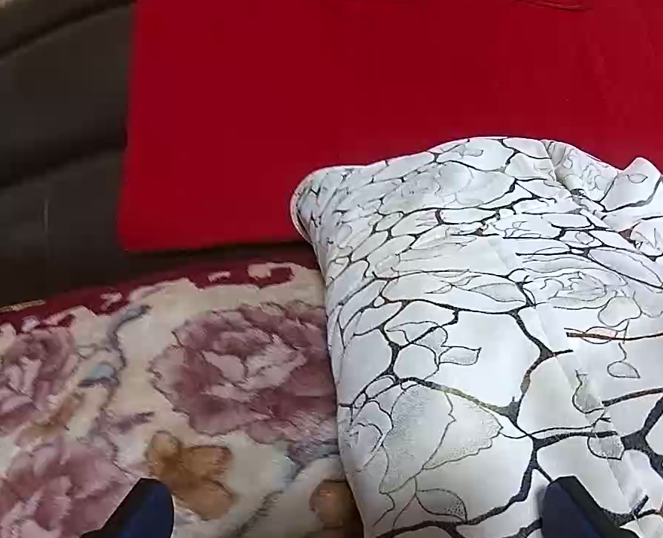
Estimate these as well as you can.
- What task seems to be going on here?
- The gripper seems to be handling or arranging pieces of fabric, though the exact task isn't clear.
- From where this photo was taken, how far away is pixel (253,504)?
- around 0.209m
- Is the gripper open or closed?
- The gripper is open, with its two dark fingertips far apart.
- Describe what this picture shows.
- A white fabric item with black branching lines and flower outlines lies beside a cream fabric with pink and brown flowers, with a plain red cloth and a dark brown surface behind them.
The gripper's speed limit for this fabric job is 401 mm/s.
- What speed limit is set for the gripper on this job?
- The speed limit is 401 mm/s.
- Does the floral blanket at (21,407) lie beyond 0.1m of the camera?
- yes
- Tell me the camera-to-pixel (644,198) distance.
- around 0.212m
